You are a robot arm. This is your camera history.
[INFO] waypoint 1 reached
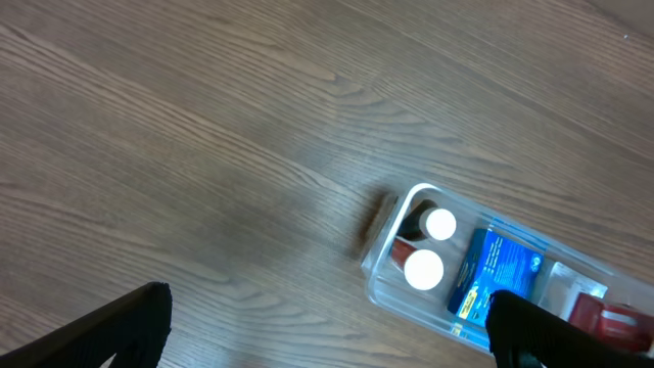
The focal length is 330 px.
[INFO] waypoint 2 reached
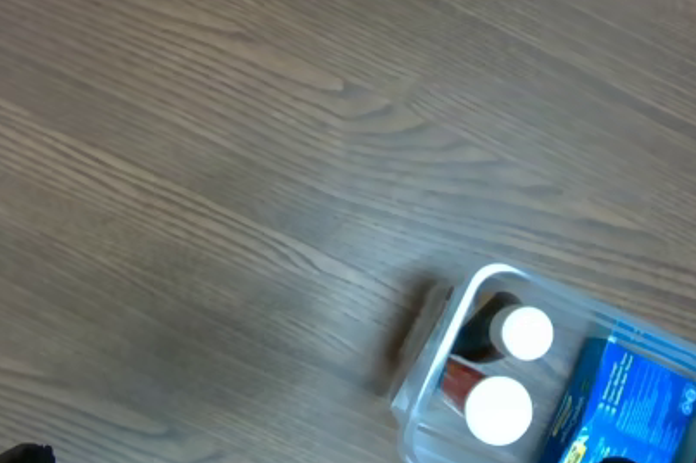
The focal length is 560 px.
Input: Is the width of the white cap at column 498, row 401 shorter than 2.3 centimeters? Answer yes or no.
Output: no
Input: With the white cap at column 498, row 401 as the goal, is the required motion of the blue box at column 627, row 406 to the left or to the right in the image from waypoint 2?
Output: left
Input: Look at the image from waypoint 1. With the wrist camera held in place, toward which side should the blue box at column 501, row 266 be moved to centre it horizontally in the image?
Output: left
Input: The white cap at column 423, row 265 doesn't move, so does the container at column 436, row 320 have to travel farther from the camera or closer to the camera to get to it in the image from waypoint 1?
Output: closer
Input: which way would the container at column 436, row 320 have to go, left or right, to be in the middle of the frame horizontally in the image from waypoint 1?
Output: left
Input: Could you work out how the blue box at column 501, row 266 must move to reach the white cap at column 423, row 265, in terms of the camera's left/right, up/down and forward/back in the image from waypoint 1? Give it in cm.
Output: left by 12.8 centimeters, up by 3.0 centimeters, back by 11.7 centimeters
